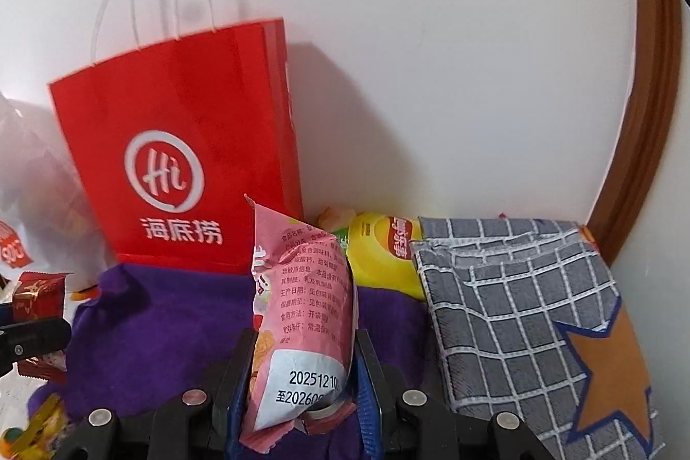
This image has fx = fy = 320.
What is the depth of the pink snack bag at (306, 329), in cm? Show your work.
Actual size: about 3.2 cm
Opposite edges: (255, 327), (354, 332)
Size in pixels = sqrt((354 - 255)^2 + (332 - 327)^2) = 99 px
Distance from the camera = focal length * actual size / size in pixels = 320 * 3.2 / 99 = 10.3 cm
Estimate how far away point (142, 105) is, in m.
0.214
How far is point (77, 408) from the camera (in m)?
0.217
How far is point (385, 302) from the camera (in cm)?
29.4
